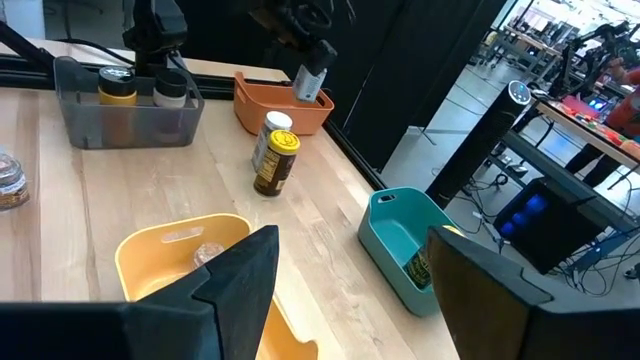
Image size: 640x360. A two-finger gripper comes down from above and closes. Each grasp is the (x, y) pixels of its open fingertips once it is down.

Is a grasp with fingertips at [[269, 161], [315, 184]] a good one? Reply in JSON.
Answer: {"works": false, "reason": "slips"}

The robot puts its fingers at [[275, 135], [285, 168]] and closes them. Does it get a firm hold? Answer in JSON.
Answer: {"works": false, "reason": "blocked"}

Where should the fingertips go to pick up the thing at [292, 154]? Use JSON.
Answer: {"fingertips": [[259, 146], [300, 161]]}

